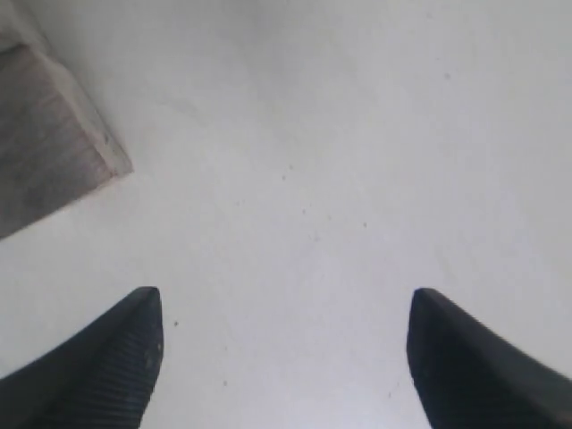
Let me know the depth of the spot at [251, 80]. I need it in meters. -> The depth is 0.154 meters.
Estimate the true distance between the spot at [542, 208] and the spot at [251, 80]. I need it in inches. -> I get 5.4 inches.
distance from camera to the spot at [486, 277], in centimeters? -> 19.5 centimeters.
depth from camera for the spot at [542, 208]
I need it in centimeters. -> Its depth is about 19.4 centimeters.
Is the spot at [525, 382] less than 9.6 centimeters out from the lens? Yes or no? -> yes
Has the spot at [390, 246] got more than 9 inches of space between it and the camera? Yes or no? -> no
